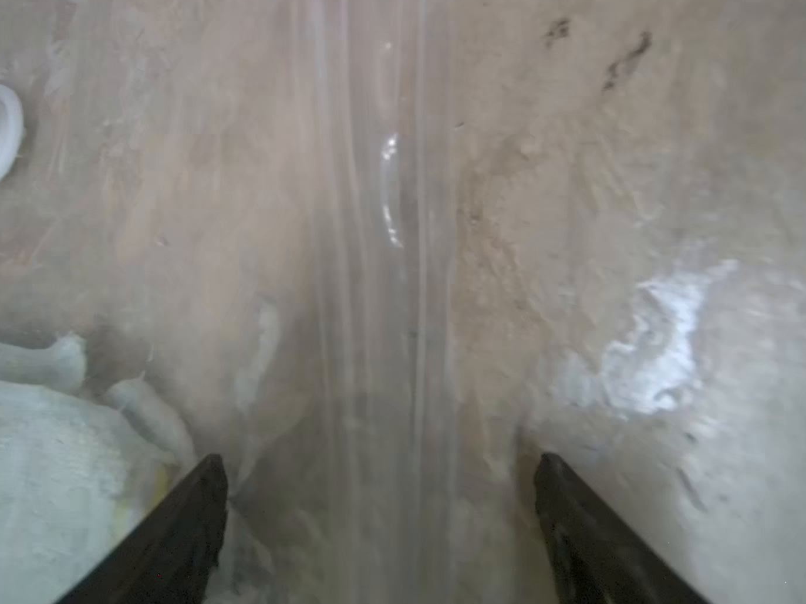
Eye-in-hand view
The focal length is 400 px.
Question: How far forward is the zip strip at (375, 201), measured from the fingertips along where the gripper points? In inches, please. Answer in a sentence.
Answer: The along-axis distance from the fingertips to the zip strip at (375, 201) works out to 2.5 inches.

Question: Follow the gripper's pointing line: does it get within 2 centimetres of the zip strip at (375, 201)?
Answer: no

